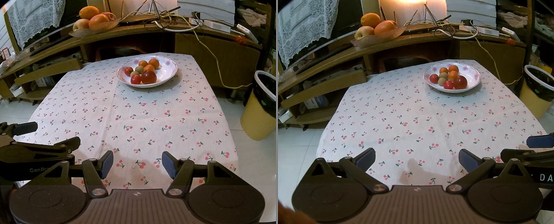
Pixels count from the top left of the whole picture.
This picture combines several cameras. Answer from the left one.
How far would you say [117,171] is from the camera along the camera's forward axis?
0.672ft

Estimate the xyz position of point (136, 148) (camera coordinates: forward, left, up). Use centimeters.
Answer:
(23.1, 0.2, -6.7)

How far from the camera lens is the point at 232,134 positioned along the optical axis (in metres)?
0.50

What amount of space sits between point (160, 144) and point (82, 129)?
7.06 inches

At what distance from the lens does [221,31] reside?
42.1 cm

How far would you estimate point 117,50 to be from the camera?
592mm

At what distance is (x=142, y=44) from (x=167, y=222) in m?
0.61

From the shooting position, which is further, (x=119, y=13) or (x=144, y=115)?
(x=119, y=13)

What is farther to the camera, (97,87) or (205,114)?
(97,87)

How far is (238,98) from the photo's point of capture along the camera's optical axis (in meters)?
0.62

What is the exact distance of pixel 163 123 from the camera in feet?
0.86

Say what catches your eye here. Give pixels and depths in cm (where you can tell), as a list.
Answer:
- white floral bowl (167, 70): 38.0 cm
- cherry-print tablecloth (137, 112): 29.3 cm
- yellow bin (260, 107)

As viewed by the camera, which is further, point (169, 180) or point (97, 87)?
point (97, 87)

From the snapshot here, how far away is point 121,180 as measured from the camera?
0.19 metres

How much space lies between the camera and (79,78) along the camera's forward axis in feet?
1.52

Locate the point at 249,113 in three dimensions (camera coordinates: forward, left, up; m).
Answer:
(0.448, -0.528, 0.005)

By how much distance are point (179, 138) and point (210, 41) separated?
0.44m

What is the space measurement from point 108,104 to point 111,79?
0.12 m
